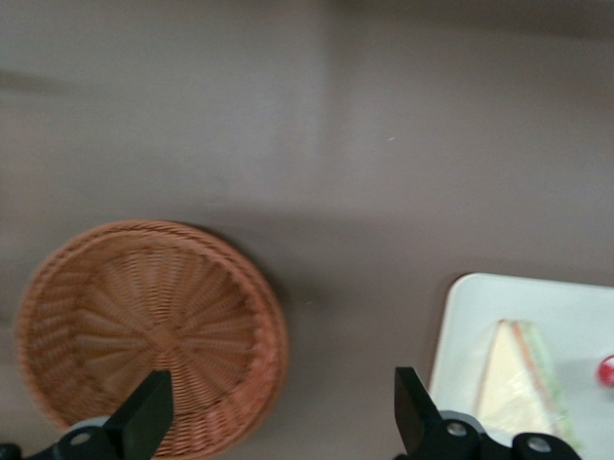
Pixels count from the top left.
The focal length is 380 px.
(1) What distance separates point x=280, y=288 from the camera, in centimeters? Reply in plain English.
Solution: Point x=280, y=288 lies at roughly 47 cm from the camera.
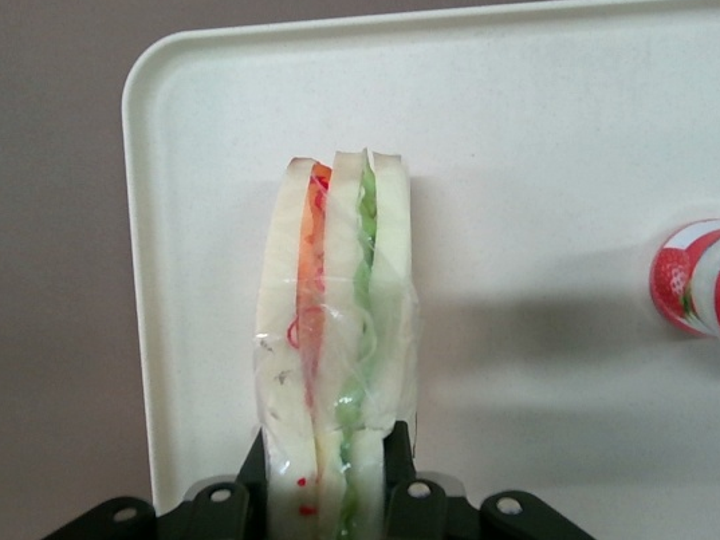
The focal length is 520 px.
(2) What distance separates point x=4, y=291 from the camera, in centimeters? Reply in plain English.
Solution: Point x=4, y=291 lies at roughly 27 cm from the camera.
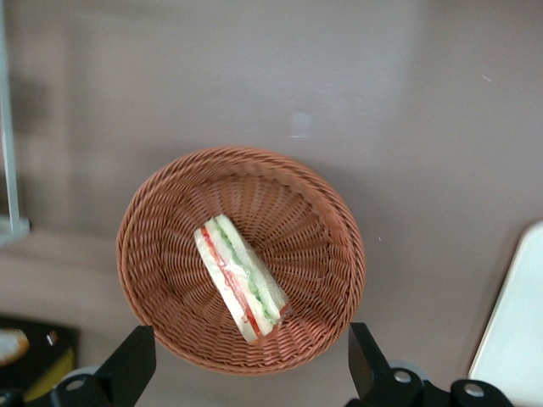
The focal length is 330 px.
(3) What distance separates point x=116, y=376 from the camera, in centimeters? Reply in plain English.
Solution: Point x=116, y=376 lies at roughly 10 cm from the camera.
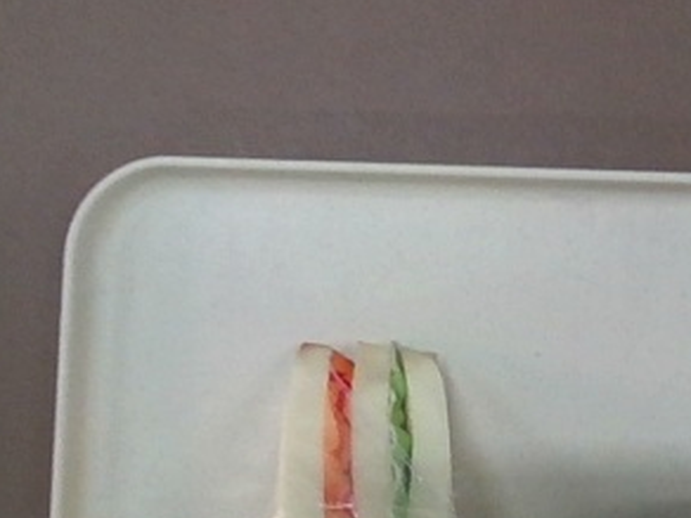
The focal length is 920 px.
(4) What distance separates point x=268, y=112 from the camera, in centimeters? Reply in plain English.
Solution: Point x=268, y=112 lies at roughly 31 cm from the camera.
